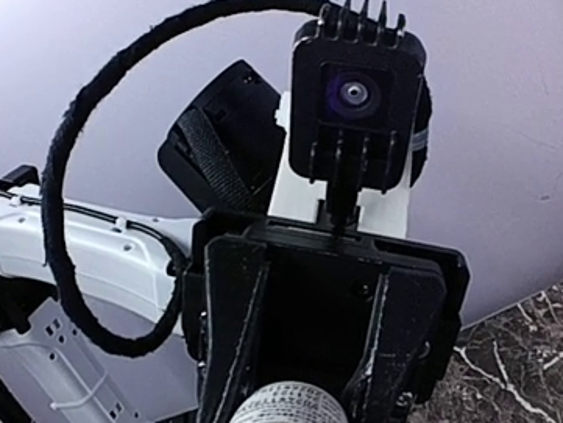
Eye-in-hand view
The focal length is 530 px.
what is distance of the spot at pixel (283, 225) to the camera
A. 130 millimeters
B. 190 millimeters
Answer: B.
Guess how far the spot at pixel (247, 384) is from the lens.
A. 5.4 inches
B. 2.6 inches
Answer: A.
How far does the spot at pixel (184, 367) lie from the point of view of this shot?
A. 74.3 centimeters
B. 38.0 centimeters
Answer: A.
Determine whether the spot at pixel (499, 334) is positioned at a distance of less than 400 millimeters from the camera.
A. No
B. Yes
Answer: A.
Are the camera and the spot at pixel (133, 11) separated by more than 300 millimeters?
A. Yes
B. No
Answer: A.
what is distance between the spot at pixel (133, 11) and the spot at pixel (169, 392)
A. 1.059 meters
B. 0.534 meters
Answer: B.
